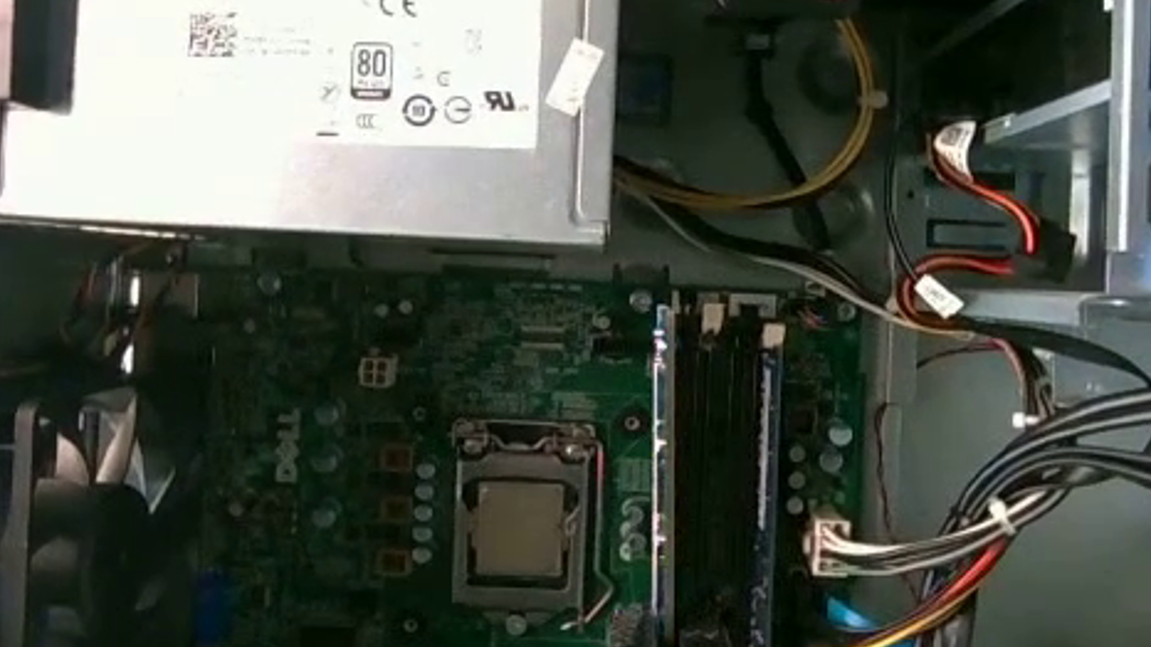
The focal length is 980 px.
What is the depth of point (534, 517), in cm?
34.0
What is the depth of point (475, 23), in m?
0.21
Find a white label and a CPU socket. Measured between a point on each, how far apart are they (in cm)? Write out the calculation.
White label: pixel (332, 43), depth ≈ 20.6 cm
CPU socket: pixel (524, 475), depth ≈ 34.2 cm
Difference in the image plane ≈ 12.3 cm
Depth difference = 34.2 − 20.6 = 13.6 cm
Total distance = √(difference in the image plane² + depth difference²) = √(12.3² + 13.6²) = 18.3 cm
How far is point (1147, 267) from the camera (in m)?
0.20
